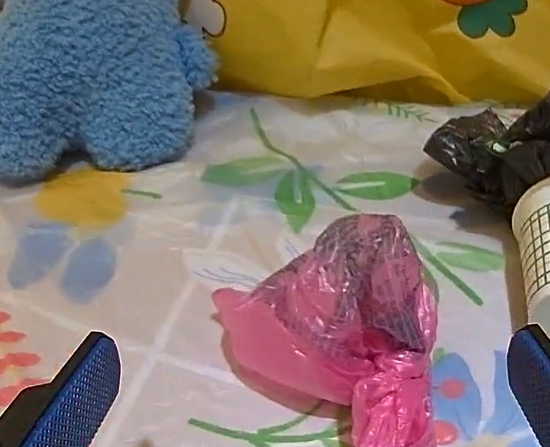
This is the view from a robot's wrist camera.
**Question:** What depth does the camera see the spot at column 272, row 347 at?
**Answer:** 17.7 cm

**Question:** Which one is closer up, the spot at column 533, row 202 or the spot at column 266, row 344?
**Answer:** the spot at column 266, row 344

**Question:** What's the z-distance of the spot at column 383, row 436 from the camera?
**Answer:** 14.8 cm

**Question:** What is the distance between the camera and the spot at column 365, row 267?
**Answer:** 16.8 cm

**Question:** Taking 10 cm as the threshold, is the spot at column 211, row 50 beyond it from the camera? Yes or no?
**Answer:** yes

